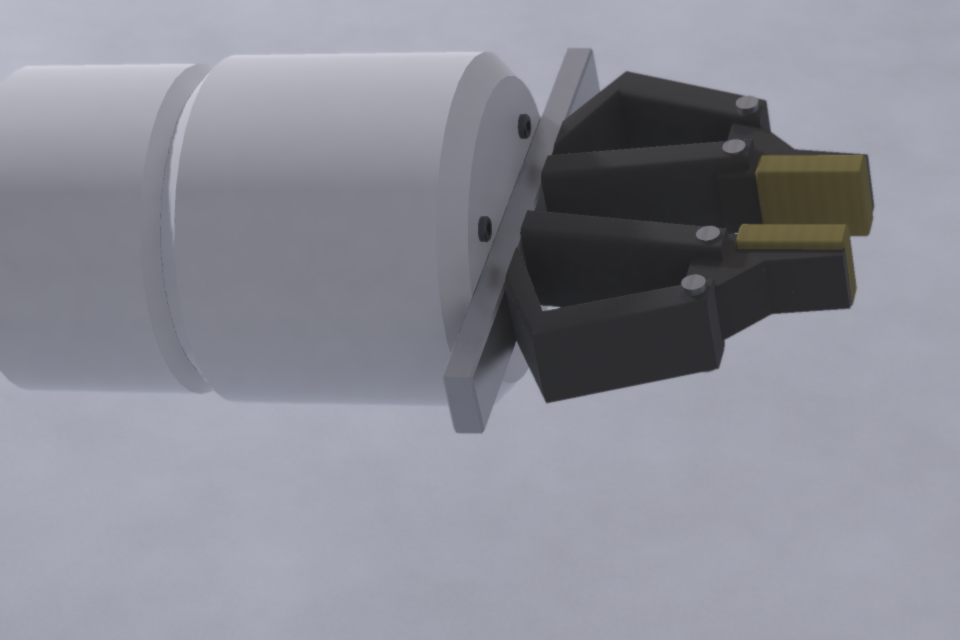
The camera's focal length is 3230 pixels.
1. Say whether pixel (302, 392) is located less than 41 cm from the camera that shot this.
no
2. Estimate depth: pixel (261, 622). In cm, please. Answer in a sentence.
The image puts pixel (261, 622) at a depth of 80.1 cm.
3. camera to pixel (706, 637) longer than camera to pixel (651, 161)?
yes
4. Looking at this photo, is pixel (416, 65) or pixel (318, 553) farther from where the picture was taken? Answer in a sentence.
Of pixel (416, 65) and pixel (318, 553), the one farther from the camera is pixel (318, 553).
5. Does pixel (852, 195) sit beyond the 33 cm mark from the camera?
yes
